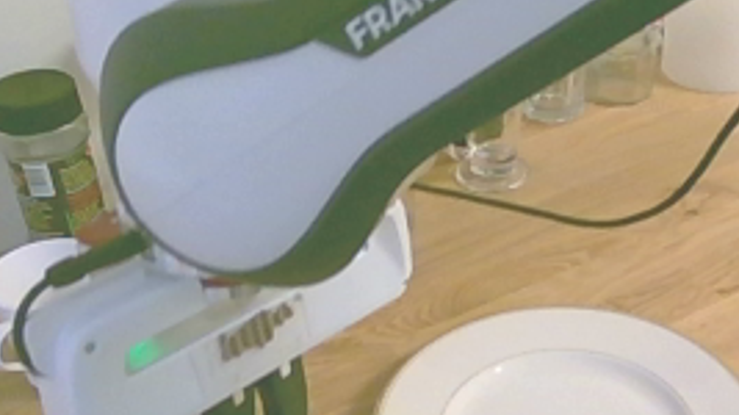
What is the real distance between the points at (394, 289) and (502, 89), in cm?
29.2
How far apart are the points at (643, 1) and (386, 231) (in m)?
0.293
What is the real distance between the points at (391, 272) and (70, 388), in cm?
18.0
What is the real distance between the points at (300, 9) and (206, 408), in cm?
27.7
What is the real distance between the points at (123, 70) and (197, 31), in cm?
3.3
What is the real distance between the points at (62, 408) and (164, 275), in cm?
7.1
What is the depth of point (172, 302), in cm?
47.8
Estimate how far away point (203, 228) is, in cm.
33.2
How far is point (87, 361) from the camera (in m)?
0.457
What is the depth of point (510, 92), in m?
0.299
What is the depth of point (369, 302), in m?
0.571
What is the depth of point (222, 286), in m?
0.487
